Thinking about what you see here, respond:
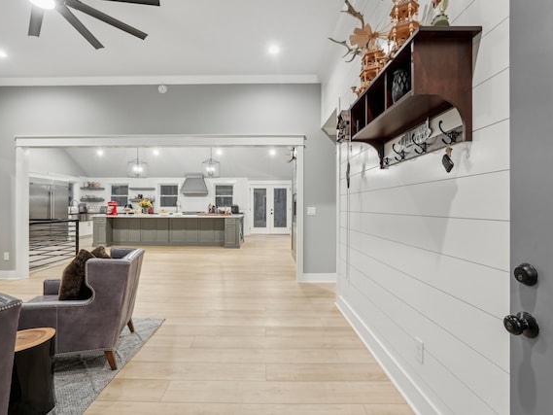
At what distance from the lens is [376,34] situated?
199 centimetres

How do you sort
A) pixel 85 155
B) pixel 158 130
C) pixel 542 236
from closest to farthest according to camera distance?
pixel 542 236, pixel 158 130, pixel 85 155

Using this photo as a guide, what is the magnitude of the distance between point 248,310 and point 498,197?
2.76 m

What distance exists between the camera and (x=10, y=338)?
111 centimetres

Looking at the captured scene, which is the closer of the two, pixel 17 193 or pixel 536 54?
pixel 536 54

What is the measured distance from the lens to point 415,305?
1785 millimetres

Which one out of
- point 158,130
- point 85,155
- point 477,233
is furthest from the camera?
point 85,155

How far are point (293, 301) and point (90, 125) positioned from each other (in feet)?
12.8

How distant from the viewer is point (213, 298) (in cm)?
378

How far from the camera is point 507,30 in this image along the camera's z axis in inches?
43.6

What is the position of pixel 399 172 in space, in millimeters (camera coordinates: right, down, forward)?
(785, -223, 1996)

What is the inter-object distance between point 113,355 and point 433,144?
2405 millimetres

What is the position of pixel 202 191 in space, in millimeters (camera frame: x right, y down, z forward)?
(-2680, -561, 11056)

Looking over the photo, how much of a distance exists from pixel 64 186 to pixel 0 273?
5662 mm

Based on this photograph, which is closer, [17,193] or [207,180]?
[17,193]

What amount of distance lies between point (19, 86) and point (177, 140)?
253 cm

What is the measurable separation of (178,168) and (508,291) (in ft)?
35.9

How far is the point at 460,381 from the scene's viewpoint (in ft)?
4.60

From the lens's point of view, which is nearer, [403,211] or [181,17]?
[403,211]

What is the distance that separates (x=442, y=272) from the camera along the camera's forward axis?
152 cm

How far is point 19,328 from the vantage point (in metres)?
1.94

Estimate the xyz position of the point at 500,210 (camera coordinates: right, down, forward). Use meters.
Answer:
(0.81, 0.01, 1.14)

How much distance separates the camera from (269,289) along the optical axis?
425 cm
